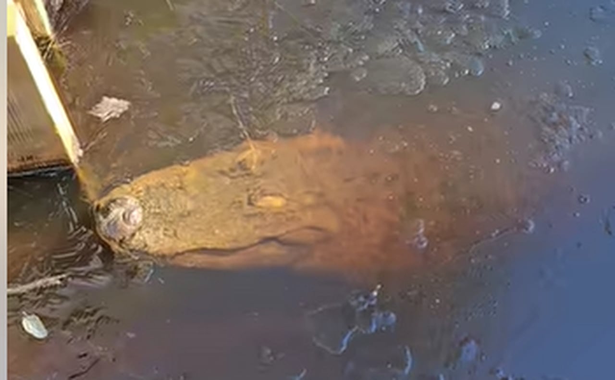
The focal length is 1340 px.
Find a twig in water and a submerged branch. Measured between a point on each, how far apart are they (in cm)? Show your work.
Twig in water: pixel (244, 132), depth ≈ 179.8 cm
Submerged branch: pixel (37, 285), depth ≈ 170.0 cm
Difference across the image ≈ 32.6 cm
Depth difference = 179.8 - 170.0 = 9.8 cm
Straight-line distance = sqrt(difference across the image^2 + depth difference^2) = sqrt(32.6^2 + 9.8^2) = 34.0 cm
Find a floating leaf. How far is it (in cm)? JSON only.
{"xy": [109, 108], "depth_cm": 184.3}
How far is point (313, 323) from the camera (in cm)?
164.3
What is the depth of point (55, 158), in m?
1.76
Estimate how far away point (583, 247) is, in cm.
167.1
